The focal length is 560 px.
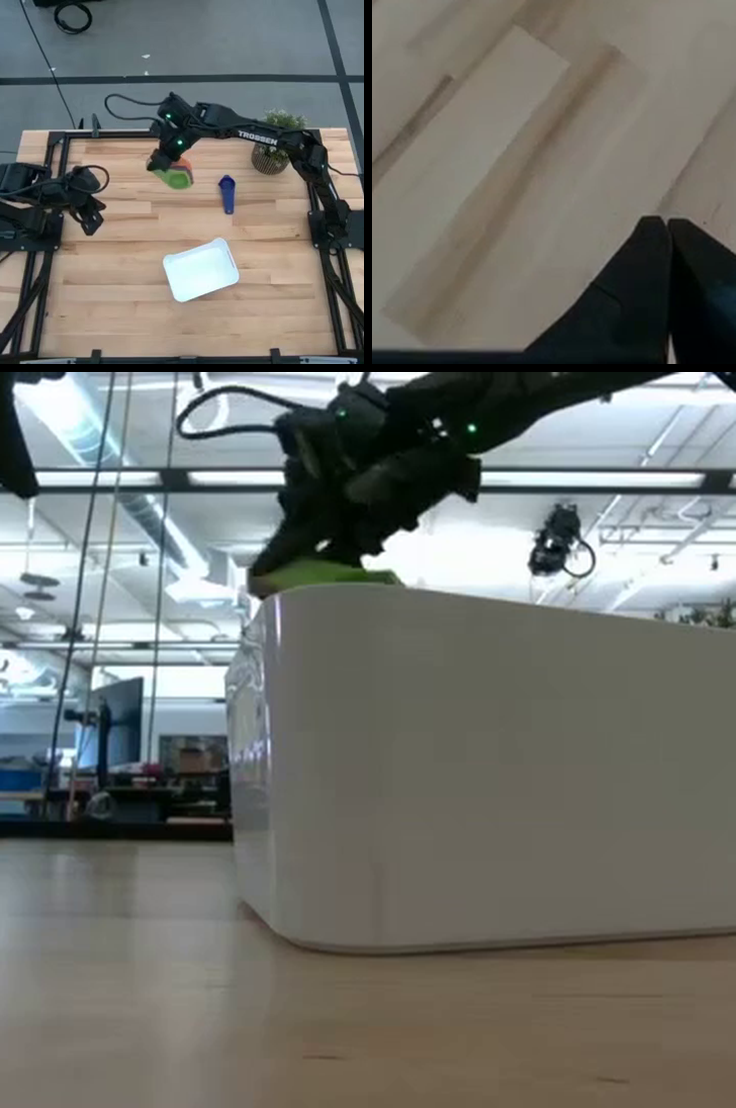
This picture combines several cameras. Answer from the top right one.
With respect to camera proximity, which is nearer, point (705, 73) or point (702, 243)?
point (702, 243)

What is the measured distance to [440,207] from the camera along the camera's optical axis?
319 millimetres

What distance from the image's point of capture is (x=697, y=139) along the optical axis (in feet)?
1.110

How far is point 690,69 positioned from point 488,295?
0.182m

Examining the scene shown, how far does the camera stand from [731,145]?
0.339 metres

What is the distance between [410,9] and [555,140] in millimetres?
115

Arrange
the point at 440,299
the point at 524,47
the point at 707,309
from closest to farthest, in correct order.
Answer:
1. the point at 707,309
2. the point at 440,299
3. the point at 524,47

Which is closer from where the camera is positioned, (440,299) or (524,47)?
(440,299)

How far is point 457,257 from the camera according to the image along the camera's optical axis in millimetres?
316

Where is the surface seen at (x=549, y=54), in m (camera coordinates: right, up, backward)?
(-0.002, 0.077, -0.338)

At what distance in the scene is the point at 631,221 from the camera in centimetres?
32.7

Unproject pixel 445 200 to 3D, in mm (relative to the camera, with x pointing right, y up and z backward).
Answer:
(-59, -10, -320)

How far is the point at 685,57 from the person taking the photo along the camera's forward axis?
1.133 feet

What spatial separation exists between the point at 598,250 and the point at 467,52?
0.456 feet

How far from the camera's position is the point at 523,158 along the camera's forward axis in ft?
1.073

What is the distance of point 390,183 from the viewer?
12.54 inches

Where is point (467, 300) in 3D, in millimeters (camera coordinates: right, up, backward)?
(-45, -64, -313)

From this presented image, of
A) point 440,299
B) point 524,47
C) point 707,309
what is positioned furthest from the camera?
point 524,47

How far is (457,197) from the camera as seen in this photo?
0.321 m

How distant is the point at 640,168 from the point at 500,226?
88 millimetres

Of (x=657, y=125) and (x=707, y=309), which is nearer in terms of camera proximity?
(x=707, y=309)

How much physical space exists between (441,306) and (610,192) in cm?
11.2

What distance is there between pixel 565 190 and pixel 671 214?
0.064 metres
